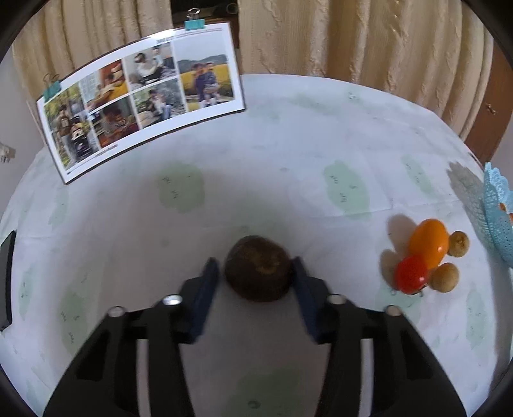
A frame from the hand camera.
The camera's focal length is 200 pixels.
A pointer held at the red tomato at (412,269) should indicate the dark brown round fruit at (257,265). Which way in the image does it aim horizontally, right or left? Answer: left
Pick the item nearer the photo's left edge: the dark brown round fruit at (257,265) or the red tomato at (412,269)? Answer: the dark brown round fruit
